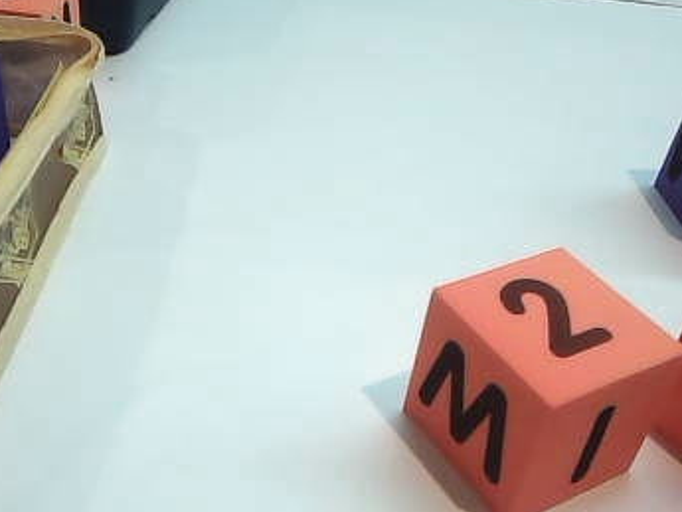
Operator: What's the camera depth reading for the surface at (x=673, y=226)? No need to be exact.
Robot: 39cm.
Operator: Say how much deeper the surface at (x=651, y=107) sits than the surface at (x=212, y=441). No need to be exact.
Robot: 22cm.
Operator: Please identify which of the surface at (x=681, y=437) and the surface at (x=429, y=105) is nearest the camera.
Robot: The surface at (x=681, y=437).
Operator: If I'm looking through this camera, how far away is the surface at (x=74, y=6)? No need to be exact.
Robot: 40cm.
